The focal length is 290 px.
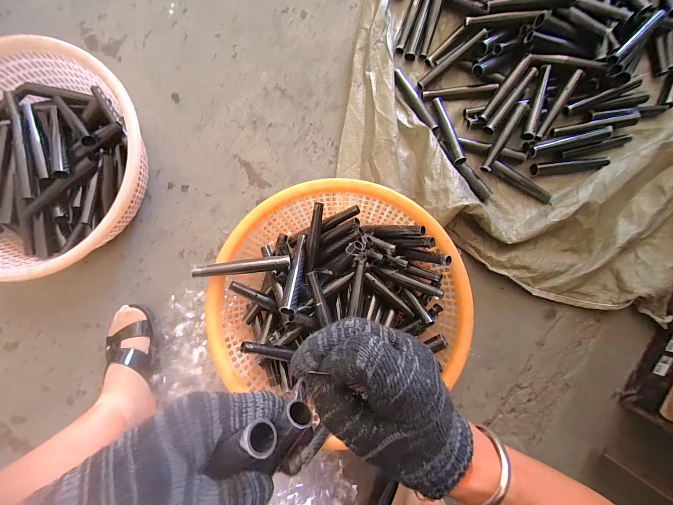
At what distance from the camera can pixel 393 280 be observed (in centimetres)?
52.8

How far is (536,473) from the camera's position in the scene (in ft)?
0.708

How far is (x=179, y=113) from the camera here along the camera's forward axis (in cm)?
61.2

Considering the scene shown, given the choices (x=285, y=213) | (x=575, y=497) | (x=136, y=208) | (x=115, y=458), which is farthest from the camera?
(x=136, y=208)

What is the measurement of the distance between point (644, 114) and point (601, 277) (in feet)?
1.051

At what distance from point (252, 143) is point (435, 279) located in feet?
1.478

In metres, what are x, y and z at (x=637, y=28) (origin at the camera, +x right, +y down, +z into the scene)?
(0.533, -0.396, 0.516)

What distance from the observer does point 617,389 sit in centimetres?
55.3

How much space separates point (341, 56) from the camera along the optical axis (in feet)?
2.011

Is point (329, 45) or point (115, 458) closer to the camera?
point (115, 458)

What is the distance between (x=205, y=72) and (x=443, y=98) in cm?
50.1

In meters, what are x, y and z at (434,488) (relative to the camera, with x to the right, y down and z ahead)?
(0.060, 0.146, 0.180)

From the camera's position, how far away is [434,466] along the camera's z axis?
0.174 m

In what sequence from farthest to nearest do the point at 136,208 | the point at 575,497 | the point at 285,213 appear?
1. the point at 136,208
2. the point at 285,213
3. the point at 575,497

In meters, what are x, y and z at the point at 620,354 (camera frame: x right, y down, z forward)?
(0.532, 0.190, 0.546)

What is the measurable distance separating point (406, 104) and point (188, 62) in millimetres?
472

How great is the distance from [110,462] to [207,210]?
50.7 centimetres

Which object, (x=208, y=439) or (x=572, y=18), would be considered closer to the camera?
(x=208, y=439)

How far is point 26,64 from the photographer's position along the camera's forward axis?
0.521 m

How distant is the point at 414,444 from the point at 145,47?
2.766ft

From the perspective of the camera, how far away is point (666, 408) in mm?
484

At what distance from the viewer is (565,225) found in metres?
0.550

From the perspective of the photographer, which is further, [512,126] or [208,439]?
[512,126]
